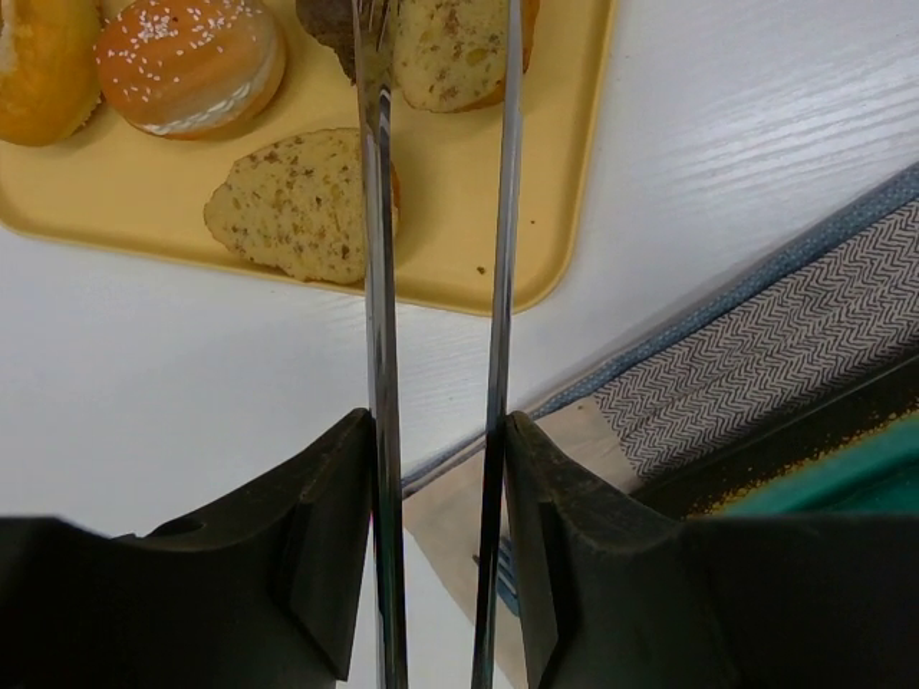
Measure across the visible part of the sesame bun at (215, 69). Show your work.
Real size ≈ 7.1 cm
Edges: (98, 69), (283, 69)
Size in the image = 283 − 98 = 185 px
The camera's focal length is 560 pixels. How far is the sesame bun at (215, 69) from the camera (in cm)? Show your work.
Distance = focal length × real size ÷ size in the image = 560 × 7.1 ÷ 185 = 21.5 cm
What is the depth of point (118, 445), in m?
0.315
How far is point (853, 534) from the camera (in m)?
0.033
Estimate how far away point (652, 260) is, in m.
0.228
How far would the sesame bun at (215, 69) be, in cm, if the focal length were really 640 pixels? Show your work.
Distance = focal length × real size ÷ size in the image = 640 × 7.1 ÷ 185 = 24.6 cm
